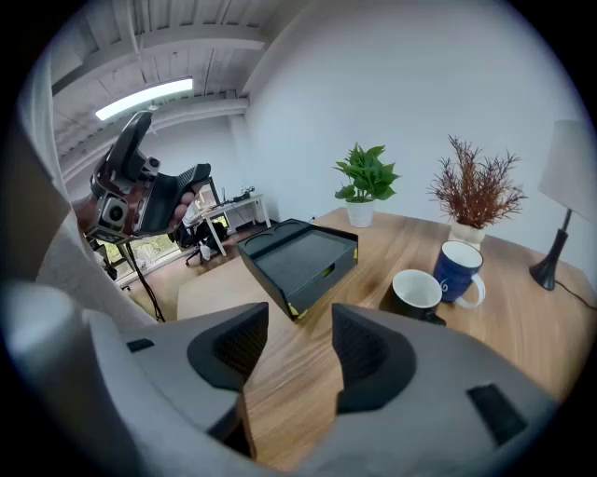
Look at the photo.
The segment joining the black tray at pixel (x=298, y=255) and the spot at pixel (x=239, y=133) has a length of 10.7 ft.
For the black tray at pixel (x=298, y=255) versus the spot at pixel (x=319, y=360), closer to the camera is the spot at pixel (x=319, y=360).
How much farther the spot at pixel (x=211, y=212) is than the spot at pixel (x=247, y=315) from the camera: 6.3 ft.
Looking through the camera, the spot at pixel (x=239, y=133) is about 7.9 ft away.
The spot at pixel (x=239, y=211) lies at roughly 10.1 ft from the camera.
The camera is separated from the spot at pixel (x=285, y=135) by 5.3 ft.
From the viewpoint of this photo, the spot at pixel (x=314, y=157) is 4.7 ft away.
